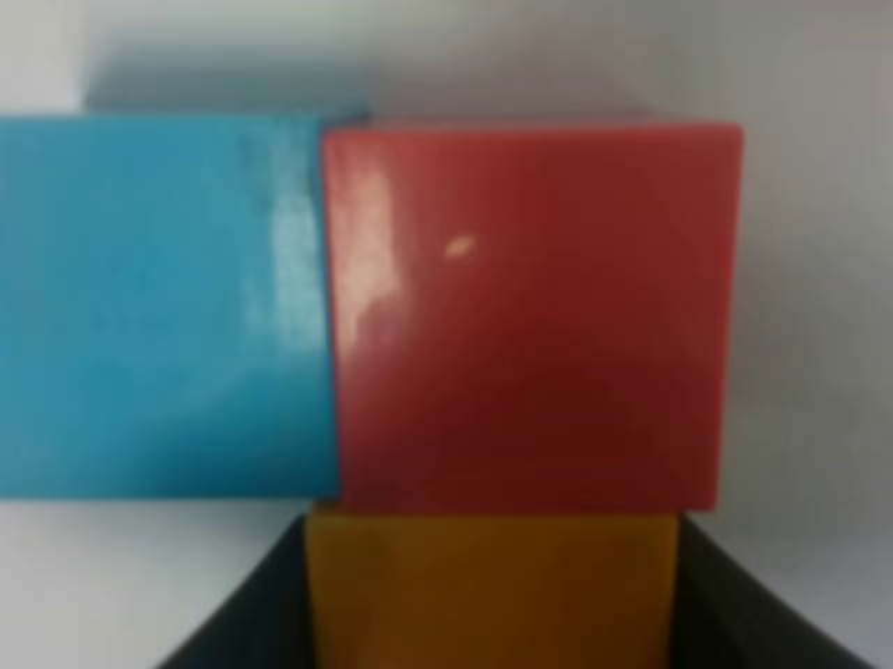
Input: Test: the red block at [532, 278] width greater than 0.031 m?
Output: Yes.
